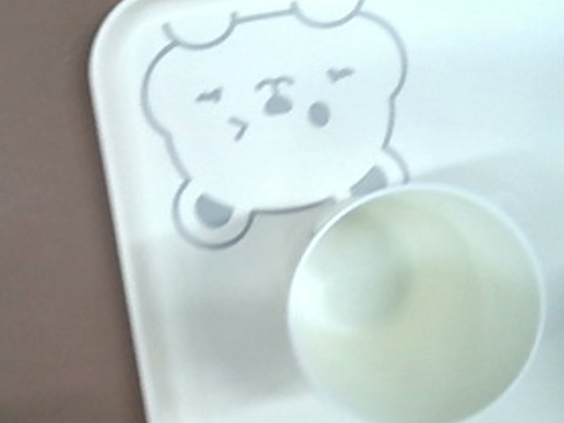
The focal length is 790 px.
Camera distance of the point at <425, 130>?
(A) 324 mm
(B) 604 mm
(A) 324 mm
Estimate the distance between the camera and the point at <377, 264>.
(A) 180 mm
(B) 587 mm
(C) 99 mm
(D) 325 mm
(D) 325 mm
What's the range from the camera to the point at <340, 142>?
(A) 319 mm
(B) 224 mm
(A) 319 mm
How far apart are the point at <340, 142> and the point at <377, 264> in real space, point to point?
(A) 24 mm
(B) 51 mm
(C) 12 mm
(B) 51 mm
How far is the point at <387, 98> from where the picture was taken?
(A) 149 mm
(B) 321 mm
(B) 321 mm
